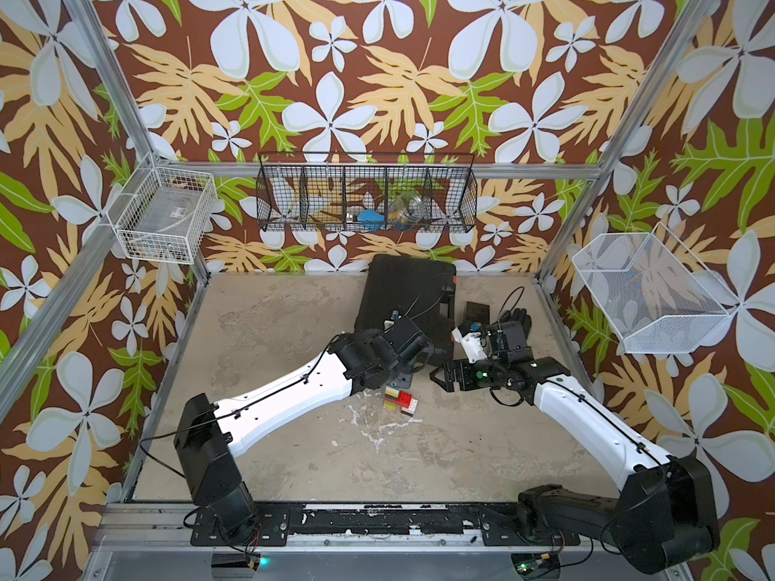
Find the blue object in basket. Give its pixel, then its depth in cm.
(369, 217), 95.9 cm
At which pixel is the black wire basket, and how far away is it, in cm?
(324, 191), 97.5 cm
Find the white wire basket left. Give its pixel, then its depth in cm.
(159, 213), 86.9 cm
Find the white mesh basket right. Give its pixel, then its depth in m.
(652, 293), 0.804 m
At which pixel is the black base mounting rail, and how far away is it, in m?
(493, 525), 0.752 m
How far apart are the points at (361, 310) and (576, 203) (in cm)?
70.4
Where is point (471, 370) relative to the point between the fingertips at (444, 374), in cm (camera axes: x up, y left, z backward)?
2.6, -3.2, 10.0
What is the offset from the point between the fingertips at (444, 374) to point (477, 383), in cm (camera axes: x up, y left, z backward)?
0.1, -4.3, 10.7
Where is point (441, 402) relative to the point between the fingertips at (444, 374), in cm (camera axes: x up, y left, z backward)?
-9.1, -1.6, -9.3
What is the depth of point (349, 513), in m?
0.776
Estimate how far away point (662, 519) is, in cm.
40.3
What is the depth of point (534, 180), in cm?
98.9
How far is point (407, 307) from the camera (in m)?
1.040
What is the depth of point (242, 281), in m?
1.244
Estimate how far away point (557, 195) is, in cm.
102.5
